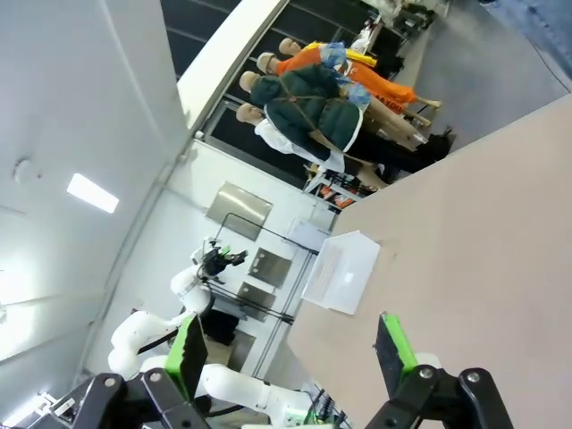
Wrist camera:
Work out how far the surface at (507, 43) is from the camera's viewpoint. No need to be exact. The estimated depth of the surface at (507, 43) from the camera is 1.9 m.
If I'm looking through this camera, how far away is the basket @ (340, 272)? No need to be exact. From where the picture was taken, the basket @ (340, 272) is about 1.0 m away.
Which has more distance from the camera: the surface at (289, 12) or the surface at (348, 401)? Comparing the surface at (289, 12) and the surface at (348, 401), the more distant object is the surface at (289, 12).
